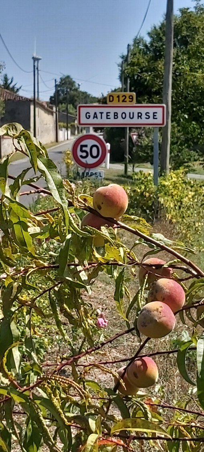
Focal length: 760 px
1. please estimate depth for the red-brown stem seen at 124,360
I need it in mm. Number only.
1333
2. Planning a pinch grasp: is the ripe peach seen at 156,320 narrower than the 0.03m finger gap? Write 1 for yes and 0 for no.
0
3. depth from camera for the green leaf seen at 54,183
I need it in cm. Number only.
120.8
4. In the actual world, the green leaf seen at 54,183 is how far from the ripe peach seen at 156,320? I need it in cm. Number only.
28.1
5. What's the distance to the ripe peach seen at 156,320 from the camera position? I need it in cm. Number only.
125.4
